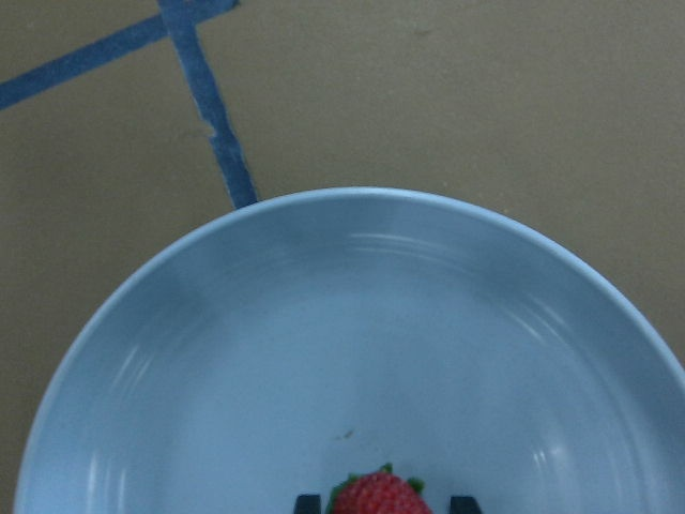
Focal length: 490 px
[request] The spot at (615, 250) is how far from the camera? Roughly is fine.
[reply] About 16 cm.
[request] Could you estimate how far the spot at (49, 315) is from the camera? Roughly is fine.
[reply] About 17 cm.
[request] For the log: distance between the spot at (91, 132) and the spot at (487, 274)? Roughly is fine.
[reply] About 15 cm.
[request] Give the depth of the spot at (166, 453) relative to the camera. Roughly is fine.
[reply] About 16 cm.
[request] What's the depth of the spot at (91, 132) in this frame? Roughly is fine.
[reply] About 18 cm.
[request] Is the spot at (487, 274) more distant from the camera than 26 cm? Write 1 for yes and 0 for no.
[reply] 0
